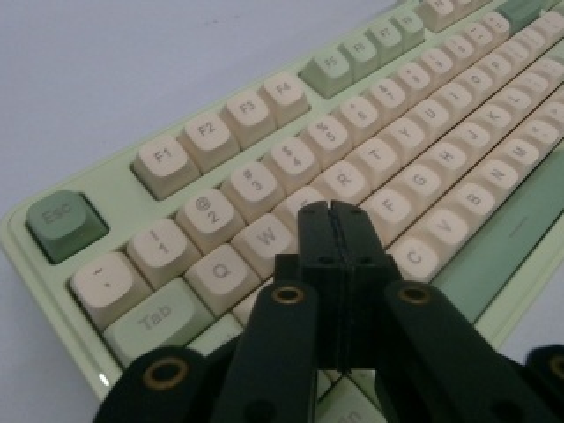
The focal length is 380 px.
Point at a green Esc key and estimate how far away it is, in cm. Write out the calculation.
Pixel: (64, 222)
Edge pixels: (48, 196), (80, 247)
Span in pixels = √((80 − 48)² + (247 − 196)²) = 60 px
Real span ≈ 1.9 cm
Distance from the camera = focal length × real span / span in pixels = 380 × 1.9 / 60 = 12.0 cm
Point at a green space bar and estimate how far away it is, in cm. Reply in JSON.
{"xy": [480, 268], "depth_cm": 13.2}
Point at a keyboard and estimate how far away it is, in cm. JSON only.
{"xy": [466, 118], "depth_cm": 17.5}
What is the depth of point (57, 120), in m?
0.19
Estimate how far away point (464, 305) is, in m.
0.12
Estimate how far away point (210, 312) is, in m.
0.12
